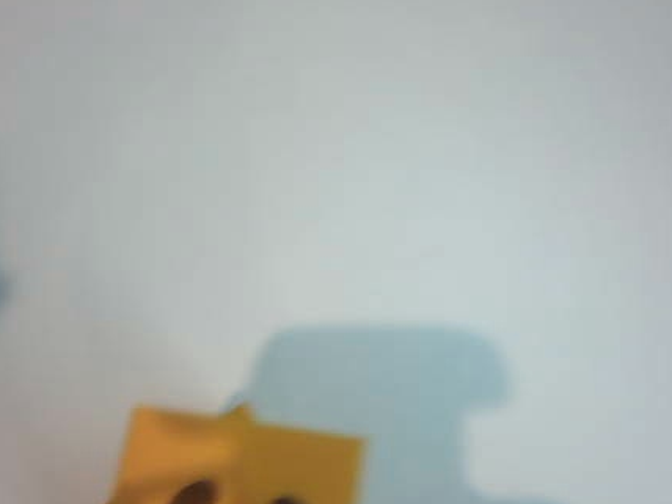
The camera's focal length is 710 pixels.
Q: For the spot at pixel column 420, row 478 and the spot at pixel column 570, row 126, which is farther from the camera?
A: The spot at pixel column 570, row 126
Q: Say whether the spot at pixel column 550, row 247 is located less than 60 centimeters from the camera that shot this. Return a boolean.
A: True
Q: please estimate depth for the spot at pixel column 189, row 206
A: Approx. 27.1 centimeters
Q: The spot at pixel column 506, row 173 further away than the spot at pixel column 46, row 484? Return a boolean.
A: True
Q: Please tell me the depth of the spot at pixel column 504, row 306 as seen from the camera.
A: Approx. 26.0 centimeters
Q: How far is the spot at pixel column 550, row 247 to the spot at pixel column 506, row 173?
A: Approx. 3.3 centimeters
